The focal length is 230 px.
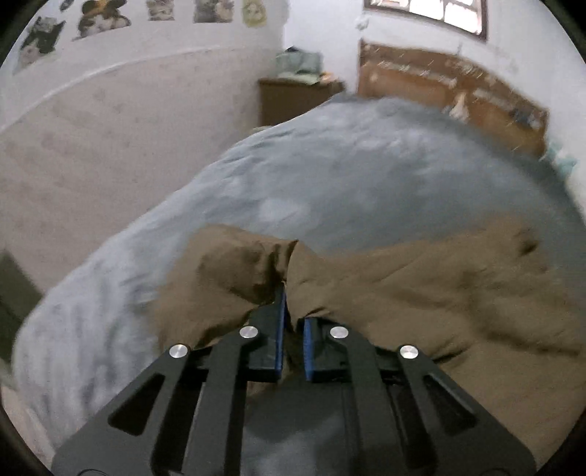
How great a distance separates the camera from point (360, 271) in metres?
0.22

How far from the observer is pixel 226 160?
23.99 inches

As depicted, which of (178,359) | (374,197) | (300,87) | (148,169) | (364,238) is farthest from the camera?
(300,87)

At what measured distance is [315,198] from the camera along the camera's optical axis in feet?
1.57

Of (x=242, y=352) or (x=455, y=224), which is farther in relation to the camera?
(x=455, y=224)

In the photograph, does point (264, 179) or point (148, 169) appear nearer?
point (264, 179)

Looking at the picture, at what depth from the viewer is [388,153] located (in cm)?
68.9

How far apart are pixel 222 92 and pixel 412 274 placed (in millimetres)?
1594

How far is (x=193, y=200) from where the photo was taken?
47.2cm

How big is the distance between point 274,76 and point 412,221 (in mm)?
1905

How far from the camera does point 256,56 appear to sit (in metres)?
1.37

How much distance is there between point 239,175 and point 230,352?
0.53 metres

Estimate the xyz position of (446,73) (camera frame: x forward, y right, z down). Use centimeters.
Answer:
(116.6, 127.9, -133.9)

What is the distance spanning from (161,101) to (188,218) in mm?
991

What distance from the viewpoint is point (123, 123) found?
0.77 meters

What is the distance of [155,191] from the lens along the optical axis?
1120 mm

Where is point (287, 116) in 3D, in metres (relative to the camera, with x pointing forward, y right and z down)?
(1.778, -0.044, -1.031)

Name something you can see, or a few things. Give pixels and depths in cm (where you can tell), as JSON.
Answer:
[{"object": "brown jacket", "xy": [421, 293], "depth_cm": 21.5}, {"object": "bed cover", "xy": [329, 182]}]
